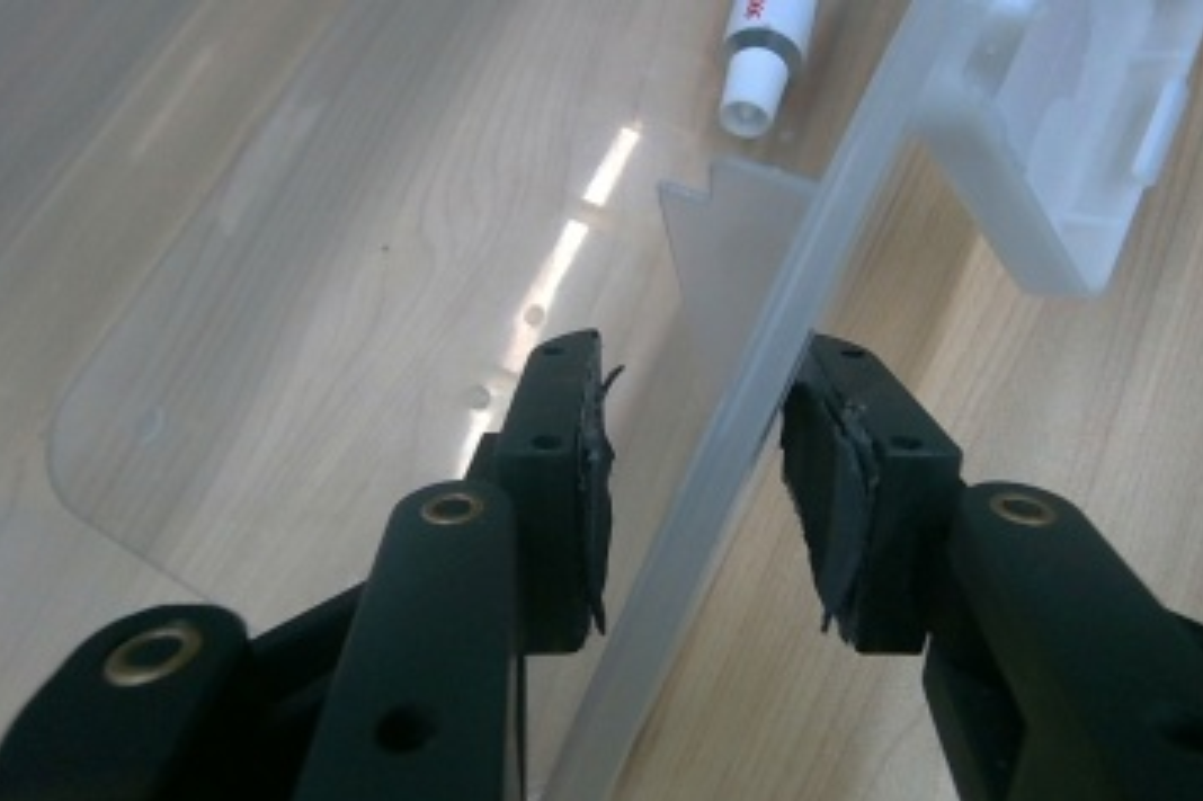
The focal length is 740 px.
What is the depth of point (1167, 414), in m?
0.16
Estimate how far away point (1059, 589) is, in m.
0.06
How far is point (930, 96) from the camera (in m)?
0.08
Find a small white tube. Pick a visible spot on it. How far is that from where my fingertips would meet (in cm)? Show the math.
Where the fingertips would meet: pixel (711, 419), depth ≈ 11.2 cm
Small white tube: pixel (748, 103), depth ≈ 17.5 cm
Ahead = object depth − fingertip depth = 17.5 − 11.2 = 6.3 cm
Right of the fingertips ≈ 1.5 cm
Down from the fingertips ≈ -7.4 cm
Total distance = √(ahead² + right² + down²) = √(6.3² + 1.5² + (-7.4)²) = 9.8 cm
